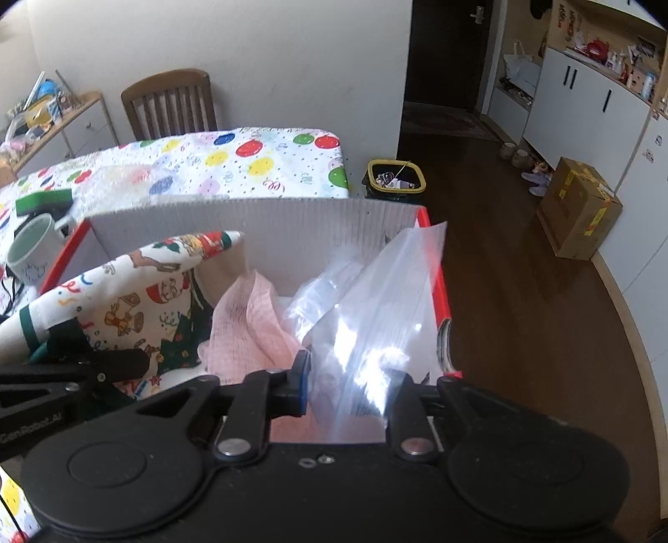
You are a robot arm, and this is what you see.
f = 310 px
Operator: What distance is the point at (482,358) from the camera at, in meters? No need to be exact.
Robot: 0.98 meters
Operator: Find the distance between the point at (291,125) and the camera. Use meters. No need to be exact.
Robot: 1.12 meters
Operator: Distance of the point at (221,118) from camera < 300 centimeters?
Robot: yes
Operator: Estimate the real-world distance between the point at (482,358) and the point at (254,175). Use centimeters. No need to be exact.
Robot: 96 centimeters
